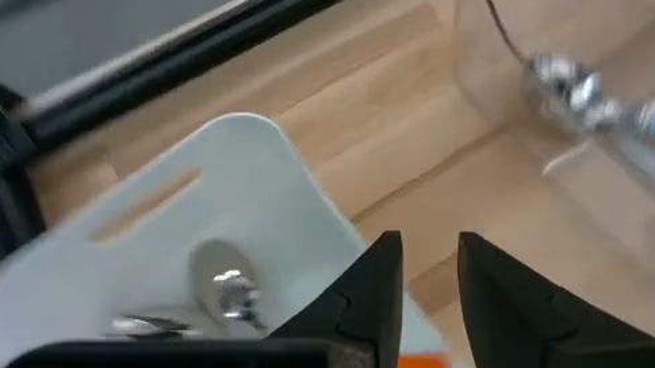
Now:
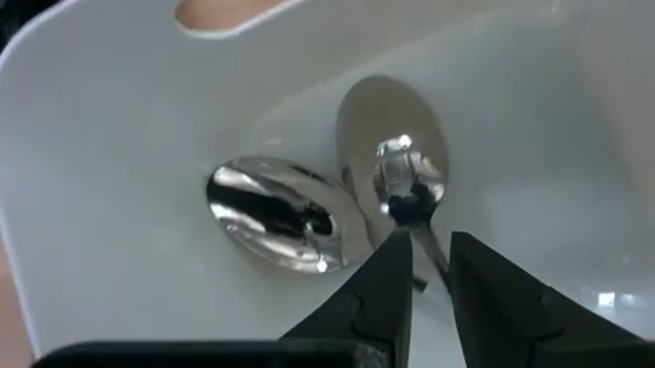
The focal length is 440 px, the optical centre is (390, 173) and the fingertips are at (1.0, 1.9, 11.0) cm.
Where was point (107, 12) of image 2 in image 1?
[58, 247]
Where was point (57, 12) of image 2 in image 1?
[32, 255]
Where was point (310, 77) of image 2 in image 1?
[169, 252]
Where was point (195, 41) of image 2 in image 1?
[101, 248]
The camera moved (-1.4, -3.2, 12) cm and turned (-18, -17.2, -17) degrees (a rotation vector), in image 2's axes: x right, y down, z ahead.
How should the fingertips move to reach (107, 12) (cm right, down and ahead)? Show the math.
Match in image 1: (58, 247)
Lens distortion: small
Corrected for the turn = (58, 247) rotated by (18, 17.2, 17) degrees = (238, 38)
Parallax in x = 238 − 107 = 131 px
Pixels from centre = 238 − 390 = -152 px
Depth = (focal length × move right − pixels from centre × move ahead) / parallax = (440 × (-1.4) − (-152) × 12) / 131 = (-616 − (-1824)) / 131 = 1208 / 131 = 9.2 cm
Right of the camera = (x − centre x) × depth / focal length = (107 − 390) × 9.2 / 440 = -5.9 cm
Down from the camera = (y − centre y) × depth / focal length = (12 − 173) × 9.2 / 440 = -3.4 cm
From the fingertips = (right, down, depth) − fingertips = (-5.9, -3.4, 9.2) − (1.0, 1.9, 11.0) = (-6.9, -5.3, -1.8) cm
Would the fingertips close on that exact spot? no
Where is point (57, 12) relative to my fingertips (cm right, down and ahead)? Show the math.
Match in image 1: (32, 255)
Lens distortion: small
Corrected for the turn = (32, 255) rotated by (18, 17.2, 17) degrees = (219, 39)
Parallax in x = 219 − 57 = 162 px
Pixels from centre = 219 − 390 = -171 px
Depth = (focal length × move right − pixels from centre × move ahead) / parallax = (440 × (-1.4) − (-171) × 12) / 162 = (-616 − (-2052)) / 162 = 1436 / 162 = 8.9 cm
Right of the camera = (x − centre x) × depth / focal length = (57 − 390) × 8.9 / 440 = -6.7 cm
Down from the camera = (y − centre y) × depth / focal length = (12 − 173) × 8.9 / 440 = -3.3 cm
From the fingertips = (right, down, depth) − fingertips = (-6.7, -3.3, 8.9) − (1.0, 1.9, 11.0) = (-7.7, -5.2, -2.1) cm
Would the fingertips close on that exact spot? no
